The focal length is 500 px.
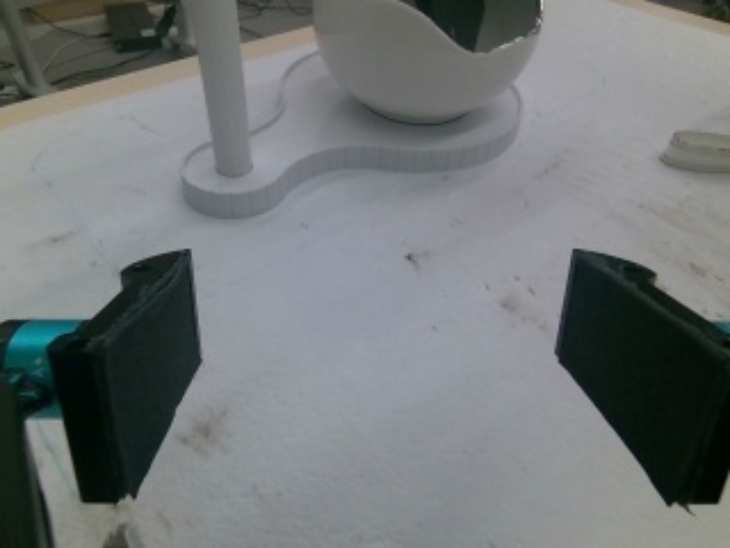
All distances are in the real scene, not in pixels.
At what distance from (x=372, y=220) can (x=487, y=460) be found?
0.134 metres

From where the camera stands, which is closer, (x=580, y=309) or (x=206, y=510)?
(x=580, y=309)

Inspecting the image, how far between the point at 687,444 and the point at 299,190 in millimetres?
230

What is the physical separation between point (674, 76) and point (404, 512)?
1.473 ft

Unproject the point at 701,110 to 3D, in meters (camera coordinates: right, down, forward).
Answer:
(0.257, -0.125, 0.393)

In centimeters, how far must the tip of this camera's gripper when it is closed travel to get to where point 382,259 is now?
13.1

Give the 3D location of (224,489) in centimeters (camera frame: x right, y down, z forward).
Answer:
(-4.6, 7.1, 15.9)

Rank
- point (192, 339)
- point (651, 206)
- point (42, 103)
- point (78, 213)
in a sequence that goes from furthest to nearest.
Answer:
point (42, 103) > point (651, 206) > point (78, 213) > point (192, 339)

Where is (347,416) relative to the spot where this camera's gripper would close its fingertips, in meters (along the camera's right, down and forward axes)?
(-0.010, 0.046, 0.069)

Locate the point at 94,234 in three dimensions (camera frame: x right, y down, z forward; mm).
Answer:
(-136, -20, 239)

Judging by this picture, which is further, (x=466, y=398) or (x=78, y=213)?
(x=78, y=213)

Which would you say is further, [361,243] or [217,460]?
[361,243]

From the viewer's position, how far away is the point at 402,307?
0.731 feet

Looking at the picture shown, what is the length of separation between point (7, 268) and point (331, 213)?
0.158 m

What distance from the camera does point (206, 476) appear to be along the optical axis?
0.162 metres

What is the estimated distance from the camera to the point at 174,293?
0.090 m

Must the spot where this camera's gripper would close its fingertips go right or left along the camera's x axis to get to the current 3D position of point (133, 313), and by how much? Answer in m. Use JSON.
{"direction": "left", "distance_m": 0.040}

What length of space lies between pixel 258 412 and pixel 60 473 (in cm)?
6.8

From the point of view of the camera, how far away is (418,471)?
0.170 metres

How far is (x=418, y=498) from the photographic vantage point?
0.164m

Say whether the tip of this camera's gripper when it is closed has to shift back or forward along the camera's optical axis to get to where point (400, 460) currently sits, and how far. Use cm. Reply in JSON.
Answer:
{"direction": "forward", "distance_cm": 6.0}

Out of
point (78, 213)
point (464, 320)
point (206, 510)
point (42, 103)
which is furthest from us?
point (42, 103)

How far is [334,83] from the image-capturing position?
34.7 cm

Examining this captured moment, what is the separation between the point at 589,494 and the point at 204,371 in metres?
0.144

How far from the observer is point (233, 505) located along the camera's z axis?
0.156m

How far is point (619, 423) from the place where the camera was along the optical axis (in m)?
0.091

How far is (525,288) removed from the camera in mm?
237
